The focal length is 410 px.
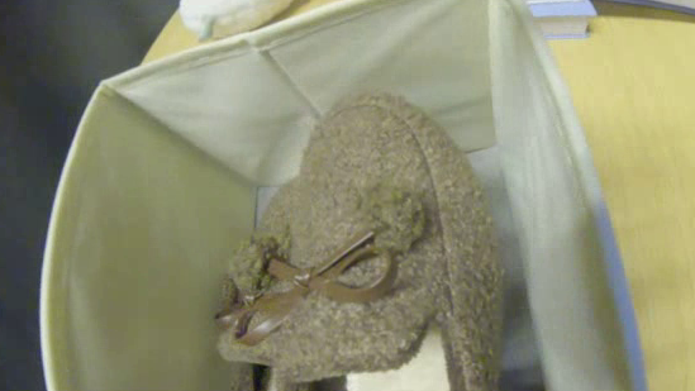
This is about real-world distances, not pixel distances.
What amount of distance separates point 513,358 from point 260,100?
0.208 metres

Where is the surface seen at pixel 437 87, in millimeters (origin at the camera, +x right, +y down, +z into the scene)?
(40, -61, 194)

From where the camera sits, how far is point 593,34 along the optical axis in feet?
1.012

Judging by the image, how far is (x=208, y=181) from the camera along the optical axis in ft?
0.842

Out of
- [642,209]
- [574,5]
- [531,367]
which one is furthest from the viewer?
[574,5]

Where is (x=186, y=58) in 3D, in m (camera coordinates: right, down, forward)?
(-0.075, -0.070, 0.165)

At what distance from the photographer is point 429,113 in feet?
0.710

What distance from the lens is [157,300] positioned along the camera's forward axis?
19.9cm

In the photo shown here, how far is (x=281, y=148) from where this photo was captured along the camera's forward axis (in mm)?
249

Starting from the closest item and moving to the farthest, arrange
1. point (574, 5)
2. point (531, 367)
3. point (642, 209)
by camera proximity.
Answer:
point (531, 367) → point (642, 209) → point (574, 5)

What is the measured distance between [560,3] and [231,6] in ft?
1.086

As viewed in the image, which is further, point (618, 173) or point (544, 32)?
point (544, 32)

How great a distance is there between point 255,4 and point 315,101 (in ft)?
1.026

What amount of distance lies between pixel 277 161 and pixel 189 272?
94 millimetres

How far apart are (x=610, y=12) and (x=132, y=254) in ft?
1.445

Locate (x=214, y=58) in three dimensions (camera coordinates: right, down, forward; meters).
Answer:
(-0.061, -0.068, 0.166)

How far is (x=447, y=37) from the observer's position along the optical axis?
0.526ft

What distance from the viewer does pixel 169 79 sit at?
0.179 metres

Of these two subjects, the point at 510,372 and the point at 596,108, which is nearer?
the point at 510,372

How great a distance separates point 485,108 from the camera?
8.39 inches

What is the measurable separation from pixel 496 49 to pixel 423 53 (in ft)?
0.102

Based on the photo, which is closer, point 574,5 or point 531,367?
point 531,367

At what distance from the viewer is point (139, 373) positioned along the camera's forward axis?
17.2 centimetres
